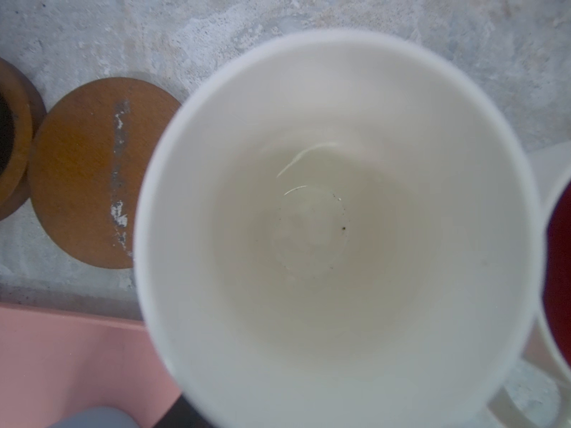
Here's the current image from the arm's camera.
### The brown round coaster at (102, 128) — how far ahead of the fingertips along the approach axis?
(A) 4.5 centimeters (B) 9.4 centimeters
B

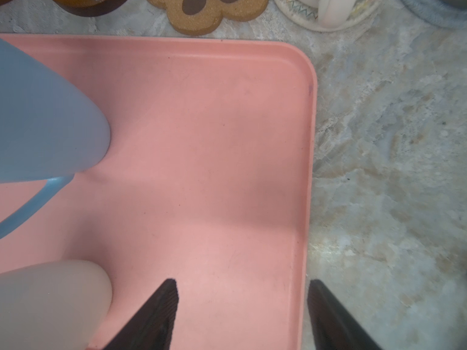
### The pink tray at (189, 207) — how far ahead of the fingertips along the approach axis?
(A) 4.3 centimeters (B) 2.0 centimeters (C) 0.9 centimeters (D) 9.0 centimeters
D

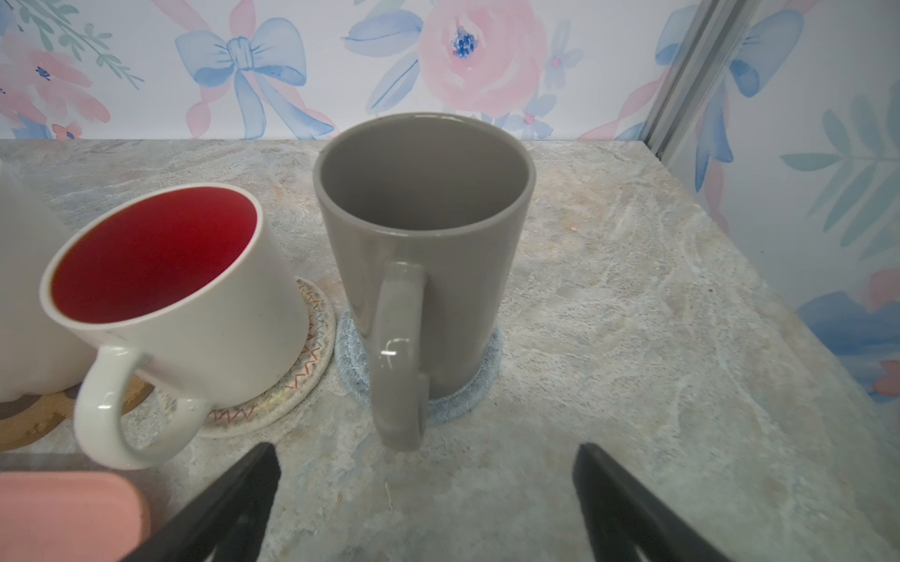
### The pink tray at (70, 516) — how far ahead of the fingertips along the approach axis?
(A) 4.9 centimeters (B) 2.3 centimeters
B

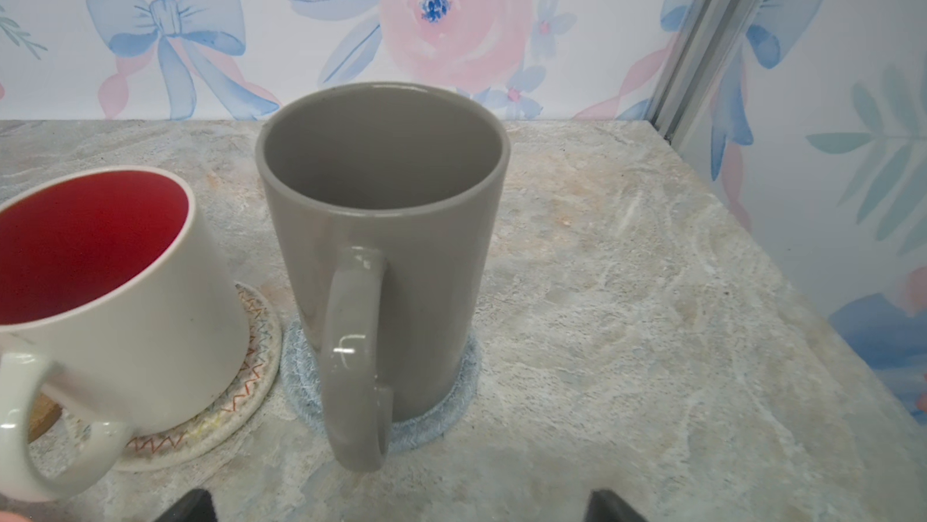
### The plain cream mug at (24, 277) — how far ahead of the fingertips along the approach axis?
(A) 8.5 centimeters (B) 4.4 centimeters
A

